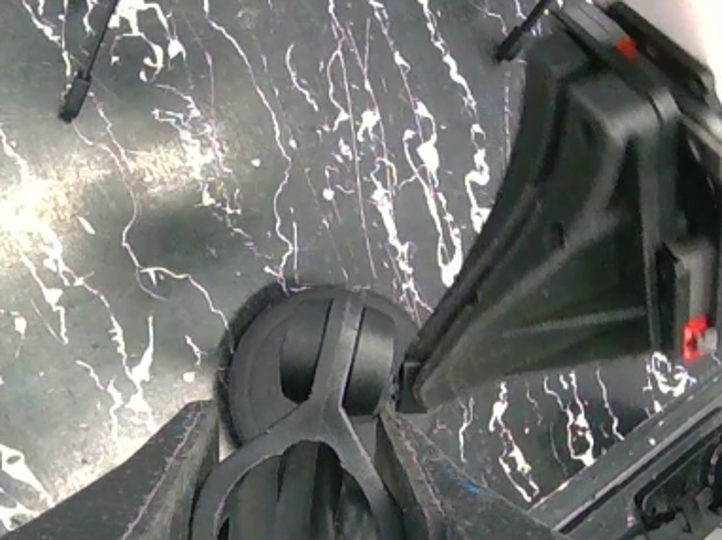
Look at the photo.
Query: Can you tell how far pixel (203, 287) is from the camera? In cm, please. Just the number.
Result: 40.1
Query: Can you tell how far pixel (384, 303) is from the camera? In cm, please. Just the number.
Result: 45.7
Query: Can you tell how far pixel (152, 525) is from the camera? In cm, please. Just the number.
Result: 8.2
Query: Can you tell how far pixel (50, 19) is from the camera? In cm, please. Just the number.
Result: 36.9
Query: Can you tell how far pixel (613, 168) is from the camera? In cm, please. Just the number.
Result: 19.4
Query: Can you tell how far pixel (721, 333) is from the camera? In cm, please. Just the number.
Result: 23.5
